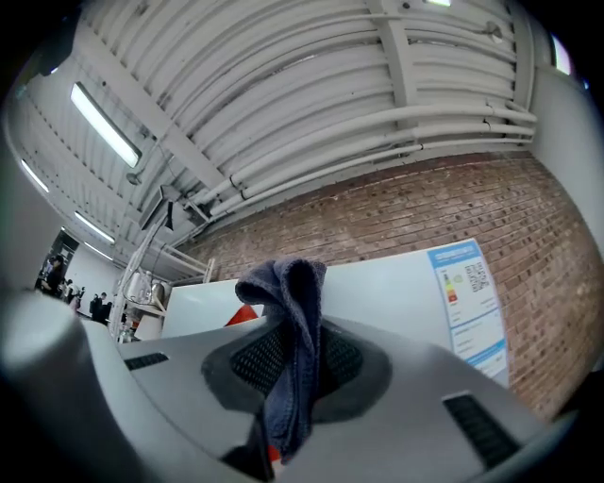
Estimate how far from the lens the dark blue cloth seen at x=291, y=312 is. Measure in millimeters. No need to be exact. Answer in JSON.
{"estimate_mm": 79}
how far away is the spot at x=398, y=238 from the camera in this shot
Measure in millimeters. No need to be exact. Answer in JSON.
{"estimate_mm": 710}
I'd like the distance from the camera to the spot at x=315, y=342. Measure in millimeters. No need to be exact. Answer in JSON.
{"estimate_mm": 78}
